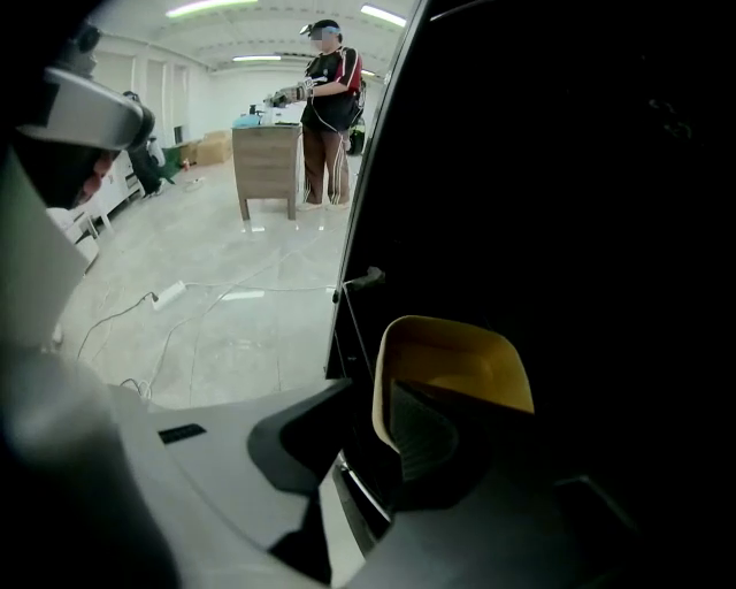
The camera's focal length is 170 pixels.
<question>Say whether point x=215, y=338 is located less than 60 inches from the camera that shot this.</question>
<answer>Yes</answer>
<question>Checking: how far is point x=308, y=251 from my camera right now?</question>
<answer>45.3 inches</answer>
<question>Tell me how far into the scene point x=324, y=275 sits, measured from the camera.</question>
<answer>41.6 inches</answer>
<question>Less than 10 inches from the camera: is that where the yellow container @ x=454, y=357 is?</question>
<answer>Yes</answer>
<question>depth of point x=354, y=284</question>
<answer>8.9 inches</answer>
